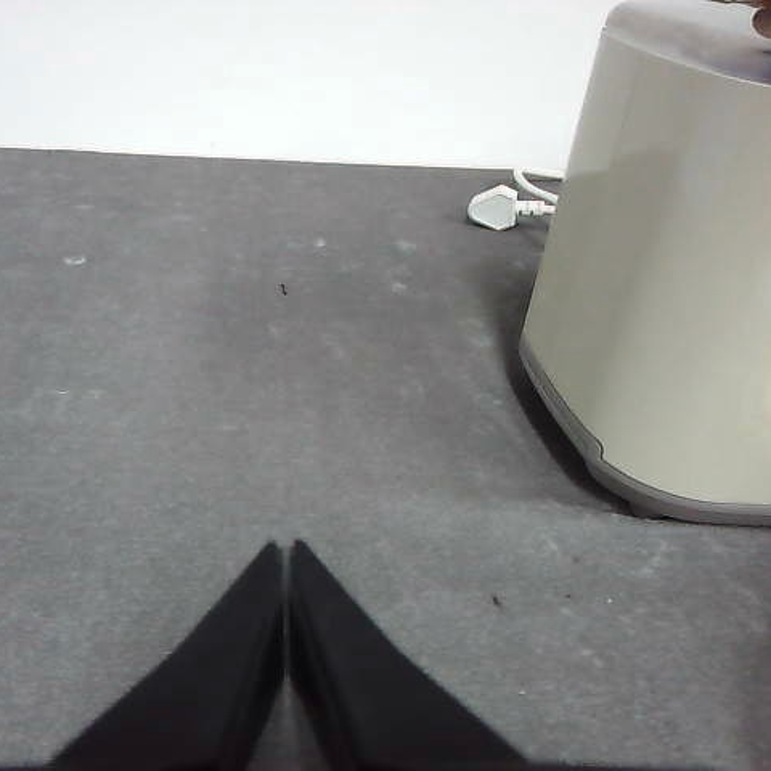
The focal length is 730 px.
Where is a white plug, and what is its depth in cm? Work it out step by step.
Location: (497, 208)
Opposite edges: (502, 184), (515, 222)
Size in pixels = sqrt((515 - 502)^2 + (222 - 184)^2) = 40 px
Real size ≈ 3.2 cm
Depth = focal length * real size / size in pixels = 730 * 3.2 / 40 = 58.4 cm
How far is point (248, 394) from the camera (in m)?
0.374
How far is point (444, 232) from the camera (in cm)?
57.8
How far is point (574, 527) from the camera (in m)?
0.304
